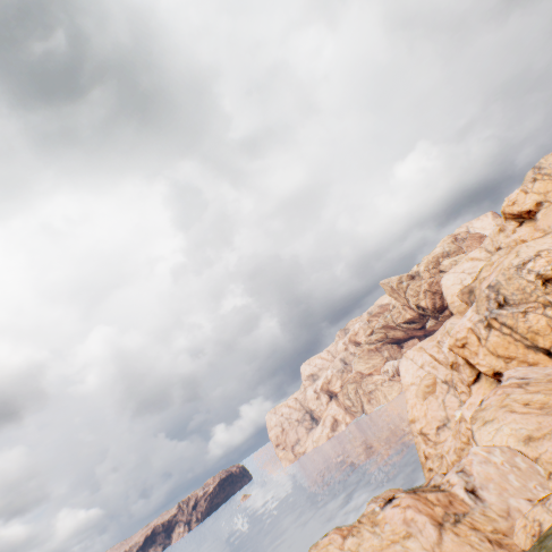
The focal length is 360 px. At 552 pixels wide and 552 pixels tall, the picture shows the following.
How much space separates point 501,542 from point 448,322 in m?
55.8

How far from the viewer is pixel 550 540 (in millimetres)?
19420

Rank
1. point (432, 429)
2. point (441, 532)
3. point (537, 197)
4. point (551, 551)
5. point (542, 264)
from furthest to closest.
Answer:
point (432, 429) → point (537, 197) → point (542, 264) → point (441, 532) → point (551, 551)

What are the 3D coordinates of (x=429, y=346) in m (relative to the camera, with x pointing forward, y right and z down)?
(77.80, 30.59, 14.18)

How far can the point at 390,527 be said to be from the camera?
77.8 ft

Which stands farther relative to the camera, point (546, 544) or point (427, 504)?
point (427, 504)

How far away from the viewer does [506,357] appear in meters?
54.1

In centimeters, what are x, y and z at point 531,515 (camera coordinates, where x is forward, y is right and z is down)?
(2276, 1444, 1369)

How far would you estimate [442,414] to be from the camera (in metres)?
76.2

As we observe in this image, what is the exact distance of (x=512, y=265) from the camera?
53355 millimetres

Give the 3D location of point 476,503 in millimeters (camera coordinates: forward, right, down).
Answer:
(24586, 12412, 14293)

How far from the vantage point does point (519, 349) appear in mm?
52457

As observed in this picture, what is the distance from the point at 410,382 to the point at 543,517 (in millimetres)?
63605

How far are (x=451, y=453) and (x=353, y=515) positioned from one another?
30.3 m

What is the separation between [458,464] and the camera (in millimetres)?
28243

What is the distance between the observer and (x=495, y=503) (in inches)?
962

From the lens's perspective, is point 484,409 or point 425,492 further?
point 484,409

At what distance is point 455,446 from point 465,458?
3741 centimetres

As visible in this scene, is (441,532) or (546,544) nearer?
(546,544)

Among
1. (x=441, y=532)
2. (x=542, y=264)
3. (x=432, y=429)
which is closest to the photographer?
(x=441, y=532)

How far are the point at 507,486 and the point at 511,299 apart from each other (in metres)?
34.4

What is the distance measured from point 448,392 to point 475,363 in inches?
794

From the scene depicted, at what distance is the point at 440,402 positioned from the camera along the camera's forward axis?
3025 inches
